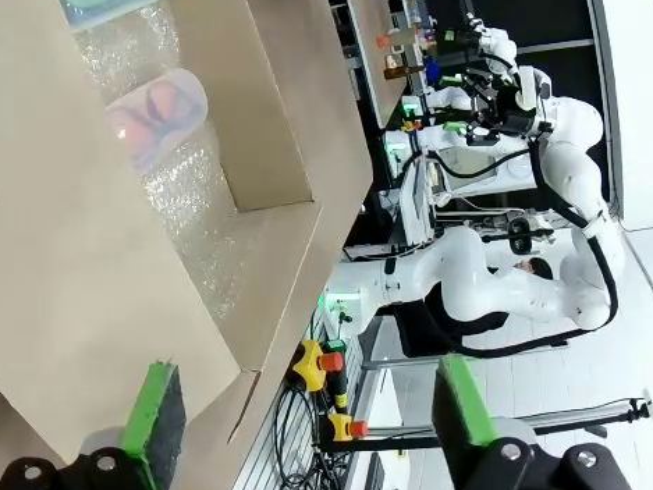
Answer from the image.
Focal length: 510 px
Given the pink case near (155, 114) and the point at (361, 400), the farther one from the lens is the point at (361, 400).
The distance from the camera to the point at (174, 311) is 29.1 cm.
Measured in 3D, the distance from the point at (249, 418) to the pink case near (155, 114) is 33.5 cm.
